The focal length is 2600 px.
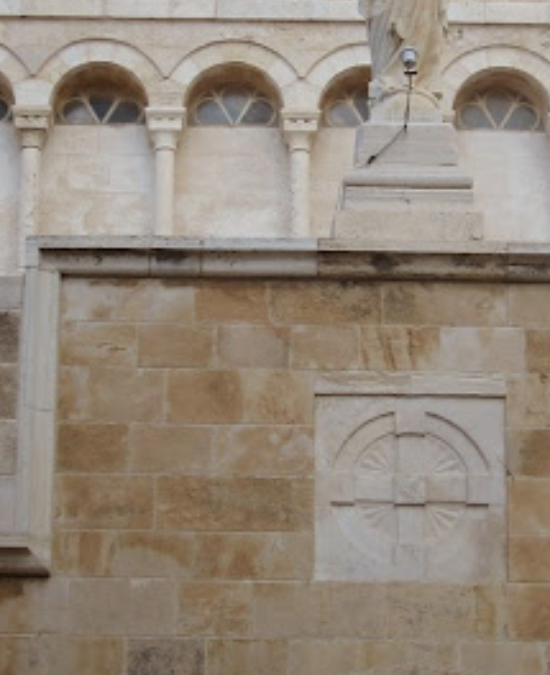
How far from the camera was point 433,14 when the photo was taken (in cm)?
1750

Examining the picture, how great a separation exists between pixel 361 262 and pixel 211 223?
9.90 meters

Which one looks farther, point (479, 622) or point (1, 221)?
point (1, 221)

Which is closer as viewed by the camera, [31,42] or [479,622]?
[479,622]

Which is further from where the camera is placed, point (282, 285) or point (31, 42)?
point (31, 42)

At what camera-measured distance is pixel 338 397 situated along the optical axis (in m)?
15.9

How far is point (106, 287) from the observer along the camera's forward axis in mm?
16183

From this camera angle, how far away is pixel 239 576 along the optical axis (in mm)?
15559

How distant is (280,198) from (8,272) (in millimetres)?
2830

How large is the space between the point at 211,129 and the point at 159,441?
11.0m

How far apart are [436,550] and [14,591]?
8.29 feet

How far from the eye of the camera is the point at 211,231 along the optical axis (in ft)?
84.6

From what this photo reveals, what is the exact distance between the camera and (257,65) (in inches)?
1032

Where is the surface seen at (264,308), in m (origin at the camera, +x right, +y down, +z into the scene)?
(-0.06, -0.18, 16.13)

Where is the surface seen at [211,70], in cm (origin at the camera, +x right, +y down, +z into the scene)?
(-64, -270, 2627)

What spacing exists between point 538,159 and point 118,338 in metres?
10.9

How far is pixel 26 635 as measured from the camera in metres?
15.4

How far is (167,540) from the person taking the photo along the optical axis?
1562 centimetres

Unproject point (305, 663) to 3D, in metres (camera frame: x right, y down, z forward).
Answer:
(0.18, 1.92, 15.38)

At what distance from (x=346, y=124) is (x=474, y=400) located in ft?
35.0

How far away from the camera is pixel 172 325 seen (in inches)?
634
